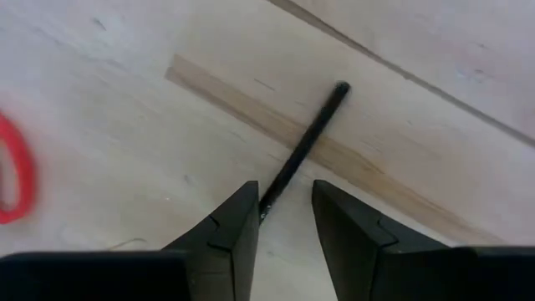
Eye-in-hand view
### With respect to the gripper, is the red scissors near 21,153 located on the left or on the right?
It's left for the red scissors near 21,153.

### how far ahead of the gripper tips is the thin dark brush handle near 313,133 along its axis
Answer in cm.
0.5 centimetres from the fingertips.

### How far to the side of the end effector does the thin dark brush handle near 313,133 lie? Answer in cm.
0.8 centimetres to the right or so.

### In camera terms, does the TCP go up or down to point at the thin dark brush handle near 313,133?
Looks like up.

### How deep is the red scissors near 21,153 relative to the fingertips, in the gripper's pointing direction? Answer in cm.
About 1.9 centimetres, forward only.

